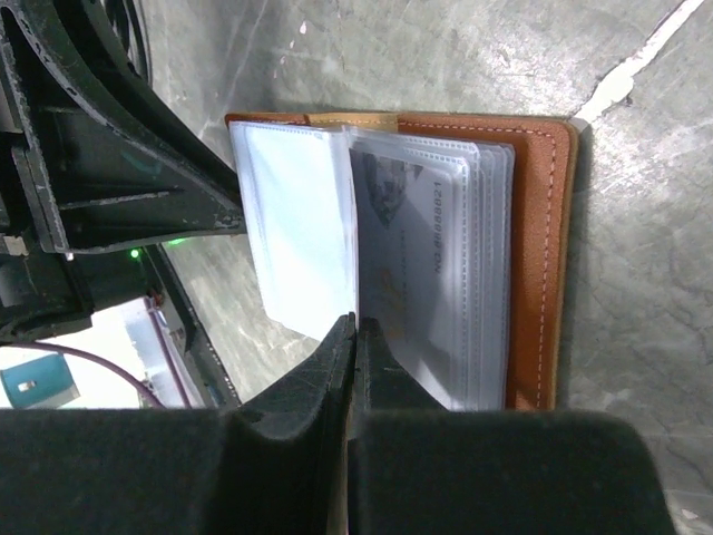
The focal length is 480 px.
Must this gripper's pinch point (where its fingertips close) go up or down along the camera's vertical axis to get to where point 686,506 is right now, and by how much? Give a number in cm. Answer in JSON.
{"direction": "down", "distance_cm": 3.9}

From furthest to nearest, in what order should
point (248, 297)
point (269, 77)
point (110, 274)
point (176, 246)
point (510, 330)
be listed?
point (110, 274), point (176, 246), point (248, 297), point (269, 77), point (510, 330)

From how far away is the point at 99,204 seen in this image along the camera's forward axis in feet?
0.686

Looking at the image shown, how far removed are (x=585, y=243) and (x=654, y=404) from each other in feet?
0.133

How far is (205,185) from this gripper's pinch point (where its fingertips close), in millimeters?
108

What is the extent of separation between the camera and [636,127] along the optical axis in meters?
0.093

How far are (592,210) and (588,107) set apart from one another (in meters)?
0.022

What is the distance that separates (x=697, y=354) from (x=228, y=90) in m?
0.222

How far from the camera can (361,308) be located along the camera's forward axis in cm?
17.6

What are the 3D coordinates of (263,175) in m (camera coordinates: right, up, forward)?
(-0.038, 0.038, 0.201)

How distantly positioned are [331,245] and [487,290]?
0.071m

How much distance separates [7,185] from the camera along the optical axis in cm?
19.1

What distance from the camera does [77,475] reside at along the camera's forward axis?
0.031 meters

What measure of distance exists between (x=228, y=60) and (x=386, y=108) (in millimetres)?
114

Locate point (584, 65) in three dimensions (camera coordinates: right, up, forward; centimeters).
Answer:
(4.7, 4.2, 9.7)

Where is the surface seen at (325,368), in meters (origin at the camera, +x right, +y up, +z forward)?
(-0.006, -0.021, 0.099)

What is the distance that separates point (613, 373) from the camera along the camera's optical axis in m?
0.115

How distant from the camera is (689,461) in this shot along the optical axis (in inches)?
4.18

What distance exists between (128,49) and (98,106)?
0.586ft

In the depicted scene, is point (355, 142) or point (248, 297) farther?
point (248, 297)

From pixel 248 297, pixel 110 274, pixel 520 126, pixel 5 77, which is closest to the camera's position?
pixel 520 126

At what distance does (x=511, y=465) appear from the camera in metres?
0.030

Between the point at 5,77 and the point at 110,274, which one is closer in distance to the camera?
the point at 5,77

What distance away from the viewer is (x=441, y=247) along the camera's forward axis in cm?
13.2

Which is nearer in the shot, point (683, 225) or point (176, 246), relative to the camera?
point (683, 225)

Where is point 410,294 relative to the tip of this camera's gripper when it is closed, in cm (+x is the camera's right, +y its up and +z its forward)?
(1.6, 0.9, 0.2)

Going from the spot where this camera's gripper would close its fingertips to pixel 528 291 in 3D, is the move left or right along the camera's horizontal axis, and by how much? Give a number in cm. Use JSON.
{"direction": "right", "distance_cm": 4.4}
